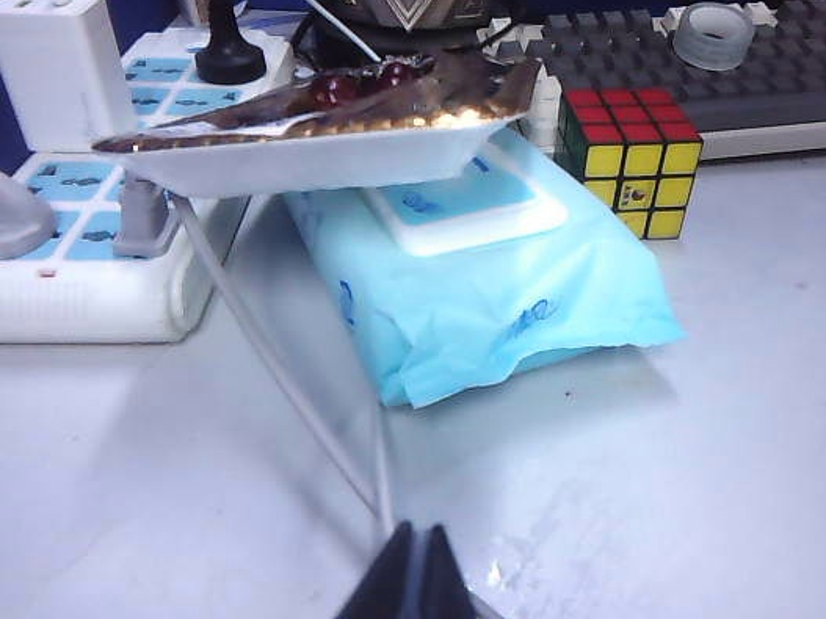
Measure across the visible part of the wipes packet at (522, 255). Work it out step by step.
Actual size ≈ 11.3 cm
Edge pixels: (341, 309), (625, 225)
Apparent size = sqrt((625 - 341)^2 + (309 - 225)^2) = 296 px
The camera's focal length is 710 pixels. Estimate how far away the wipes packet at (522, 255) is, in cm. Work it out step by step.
Distance from the camera = focal length * actual size / apparent size = 710 * 11.3 / 296 = 27.1 cm
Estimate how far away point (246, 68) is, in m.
0.42
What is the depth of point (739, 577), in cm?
21.7
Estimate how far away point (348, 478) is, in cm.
23.4
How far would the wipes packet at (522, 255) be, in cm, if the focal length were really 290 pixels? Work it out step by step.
Distance from the camera = focal length * actual size / apparent size = 290 * 11.3 / 296 = 11.1 cm
